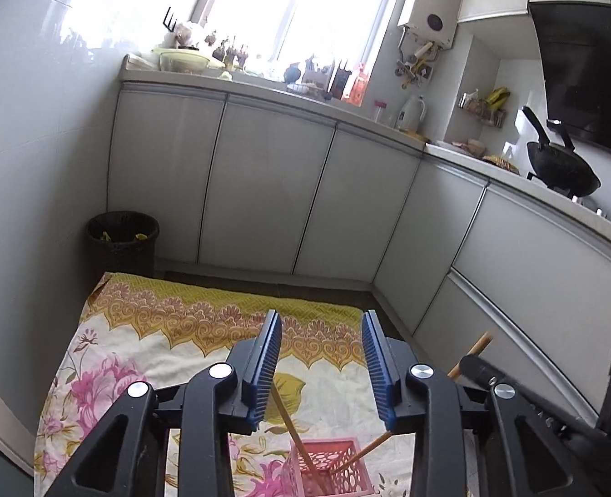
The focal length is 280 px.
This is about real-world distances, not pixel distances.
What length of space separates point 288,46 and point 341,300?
142.2 cm

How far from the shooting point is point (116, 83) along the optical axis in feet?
2.14

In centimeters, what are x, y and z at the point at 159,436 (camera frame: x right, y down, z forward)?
(-4.5, 5.6, 6.2)

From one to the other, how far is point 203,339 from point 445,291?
2.585 ft

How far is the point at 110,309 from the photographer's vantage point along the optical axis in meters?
0.42

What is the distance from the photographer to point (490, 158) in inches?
42.52

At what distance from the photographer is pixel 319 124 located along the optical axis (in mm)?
932

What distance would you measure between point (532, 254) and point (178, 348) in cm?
85.2

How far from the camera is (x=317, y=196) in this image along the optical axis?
1063 millimetres

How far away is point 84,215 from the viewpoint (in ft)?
2.26

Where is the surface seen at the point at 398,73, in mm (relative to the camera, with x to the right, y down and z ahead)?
(535, -1041, 1367)

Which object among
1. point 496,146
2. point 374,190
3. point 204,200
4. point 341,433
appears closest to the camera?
point 341,433

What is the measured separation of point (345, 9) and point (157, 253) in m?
1.70

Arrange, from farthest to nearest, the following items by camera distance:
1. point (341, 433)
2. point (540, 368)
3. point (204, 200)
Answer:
1. point (204, 200)
2. point (540, 368)
3. point (341, 433)

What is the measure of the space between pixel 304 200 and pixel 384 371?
1001mm

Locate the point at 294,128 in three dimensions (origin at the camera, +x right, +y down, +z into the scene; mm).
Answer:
(-42, -417, 920)

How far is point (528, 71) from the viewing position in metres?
0.94

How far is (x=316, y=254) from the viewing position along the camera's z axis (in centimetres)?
119.0

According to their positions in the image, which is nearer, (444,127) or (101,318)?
(101,318)

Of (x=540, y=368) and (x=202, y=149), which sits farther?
(x=202, y=149)

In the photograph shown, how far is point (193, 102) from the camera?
31.13 inches

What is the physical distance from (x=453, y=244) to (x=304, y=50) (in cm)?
132.4

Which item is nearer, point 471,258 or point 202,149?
point 471,258
